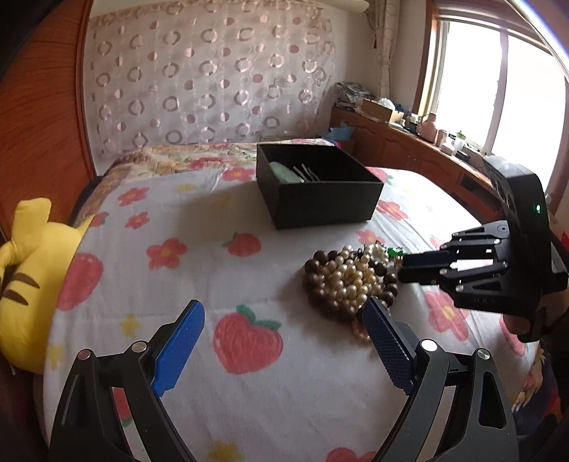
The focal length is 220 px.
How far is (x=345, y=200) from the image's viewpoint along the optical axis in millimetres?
232

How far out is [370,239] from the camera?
242mm

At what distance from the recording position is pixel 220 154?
1122 mm

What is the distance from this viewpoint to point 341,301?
0.525 feet

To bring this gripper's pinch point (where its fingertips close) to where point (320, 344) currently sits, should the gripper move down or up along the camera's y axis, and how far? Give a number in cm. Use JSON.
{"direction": "down", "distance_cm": 3.9}

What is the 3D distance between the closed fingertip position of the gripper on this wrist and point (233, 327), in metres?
0.05

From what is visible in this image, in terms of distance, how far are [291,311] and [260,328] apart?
28 mm

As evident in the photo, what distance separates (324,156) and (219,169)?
0.565 feet

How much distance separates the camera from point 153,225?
22.2cm

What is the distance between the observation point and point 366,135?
65.69 inches

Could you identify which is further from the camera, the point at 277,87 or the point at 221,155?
the point at 277,87

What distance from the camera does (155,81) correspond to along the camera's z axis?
4.022 ft

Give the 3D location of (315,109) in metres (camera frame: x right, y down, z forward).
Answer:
(0.322, -1.342, 1.906)

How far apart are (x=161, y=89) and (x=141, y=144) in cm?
53.9

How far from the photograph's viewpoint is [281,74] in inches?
62.13

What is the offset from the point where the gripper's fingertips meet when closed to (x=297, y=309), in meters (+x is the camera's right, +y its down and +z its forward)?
(0.011, 0.018, 0.035)

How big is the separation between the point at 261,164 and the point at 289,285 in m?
0.16

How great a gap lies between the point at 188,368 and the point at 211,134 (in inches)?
81.19

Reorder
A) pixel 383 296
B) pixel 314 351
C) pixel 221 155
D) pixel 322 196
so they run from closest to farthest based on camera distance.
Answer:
pixel 314 351
pixel 383 296
pixel 322 196
pixel 221 155

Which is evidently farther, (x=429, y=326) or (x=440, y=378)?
(x=429, y=326)

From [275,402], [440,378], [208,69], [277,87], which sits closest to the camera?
[440,378]

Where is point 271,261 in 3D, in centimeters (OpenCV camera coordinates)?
(-1.2, 1.8, 20.1)

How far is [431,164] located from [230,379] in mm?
1592

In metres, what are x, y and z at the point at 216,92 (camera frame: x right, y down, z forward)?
(-0.591, -1.308, 1.518)

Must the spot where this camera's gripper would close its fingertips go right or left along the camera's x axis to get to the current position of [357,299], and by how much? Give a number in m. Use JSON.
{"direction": "right", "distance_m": 0.057}

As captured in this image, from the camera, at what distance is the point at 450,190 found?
107.4cm

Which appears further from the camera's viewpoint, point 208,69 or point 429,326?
point 208,69
